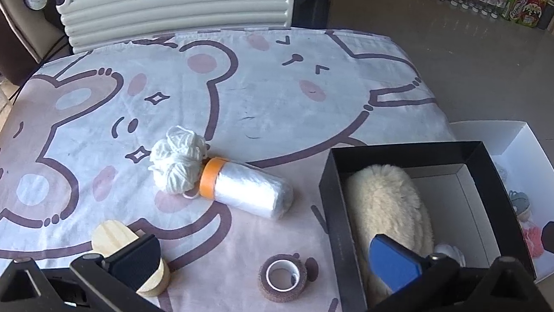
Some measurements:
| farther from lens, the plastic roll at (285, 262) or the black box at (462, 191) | The black box |
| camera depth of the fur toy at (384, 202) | 26 cm |
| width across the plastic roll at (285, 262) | 4 cm |
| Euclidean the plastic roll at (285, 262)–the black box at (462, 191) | 25 cm |
